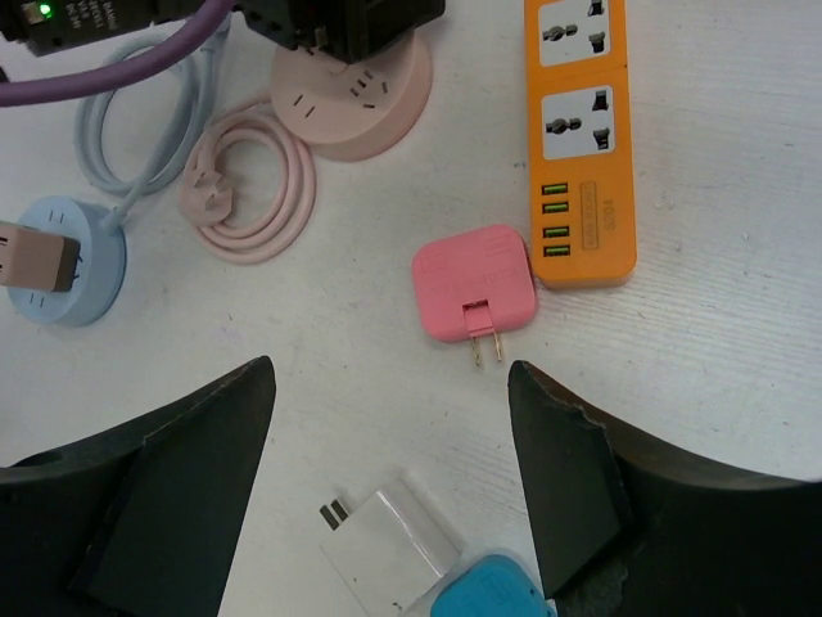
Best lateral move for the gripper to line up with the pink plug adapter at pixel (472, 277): right.
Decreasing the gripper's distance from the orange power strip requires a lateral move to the right.
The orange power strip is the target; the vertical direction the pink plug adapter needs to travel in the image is up.
